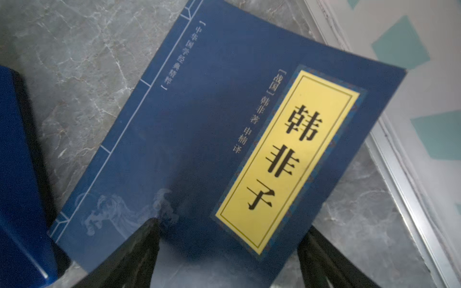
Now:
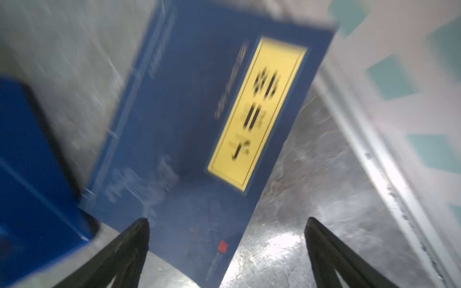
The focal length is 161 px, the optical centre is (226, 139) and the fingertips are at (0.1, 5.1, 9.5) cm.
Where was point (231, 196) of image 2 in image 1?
[241, 257]
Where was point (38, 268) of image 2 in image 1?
out of view
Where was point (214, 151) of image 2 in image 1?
[226, 194]
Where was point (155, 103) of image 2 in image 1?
[163, 121]
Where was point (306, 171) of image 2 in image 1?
[339, 236]
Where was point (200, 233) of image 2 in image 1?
out of view
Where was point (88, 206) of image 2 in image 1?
[60, 236]
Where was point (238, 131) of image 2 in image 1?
[261, 175]
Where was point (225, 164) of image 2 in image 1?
[238, 214]
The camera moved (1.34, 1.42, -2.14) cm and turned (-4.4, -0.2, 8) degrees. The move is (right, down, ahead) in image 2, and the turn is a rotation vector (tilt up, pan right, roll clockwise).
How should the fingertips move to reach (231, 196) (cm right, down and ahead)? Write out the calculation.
Same point in image 1: (241, 257)
Lens distortion: small
Corrected for the turn = (241, 257) rotated by (4.4, 0.2, -8) degrees = (255, 236)
Parallax in y = 236 - 196 = 40 px
Pixels from centre = 236 - 139 = 97 px
Depth = (focal length × move down - pixels from centre × move ahead) / parallax = (161 × 1.42 - 97 × (-2.14)) / 40 = (228.62 - (-207.58)) / 40 = 436.2 / 40 = 10.9 cm
Right of the camera ≈ 0.3 cm
Down from the camera ≈ 3.6 cm
Offset = (right, down, depth) - fingertips = (0.3, 3.6, 10.9) - (0.1, 5.1, 9.5) = (0.2, -1.5, 1.4) cm
If I closed now, would that point be between the fingertips? no
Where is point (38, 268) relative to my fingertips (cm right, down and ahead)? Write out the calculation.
Same point in image 1: out of view, so can't triangulate
Depth by eye ≈ 12.8 cm
Right of the camera ≈ -15.0 cm
Down from the camera ≈ 9.6 cm
Offset = (right, down, depth) - fingertips = (-15.0, 9.6, 12.8) - (0.1, 5.1, 9.5) = (-15.1, 4.5, 3.3) cm
If I closed now, would that point be between the fingertips? no
